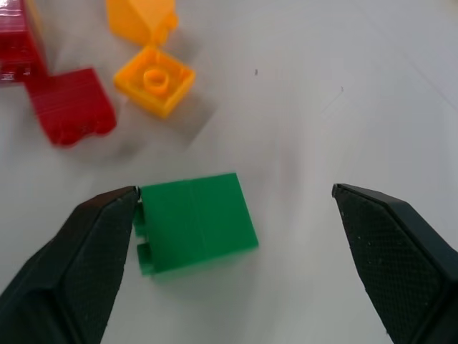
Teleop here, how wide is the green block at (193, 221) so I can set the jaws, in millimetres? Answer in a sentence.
Edge to edge, the green block at (193, 221) spans 45 mm.
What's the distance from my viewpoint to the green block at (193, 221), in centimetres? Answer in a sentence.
The range from the camera to the green block at (193, 221) is 10.7 cm.
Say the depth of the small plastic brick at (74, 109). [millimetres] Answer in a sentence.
Seen from the camera, the small plastic brick at (74, 109) lies at a depth of 129 mm.
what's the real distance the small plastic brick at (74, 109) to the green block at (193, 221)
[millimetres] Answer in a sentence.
The Euclidean distance from the small plastic brick at (74, 109) to the green block at (193, 221) measures 78 mm.
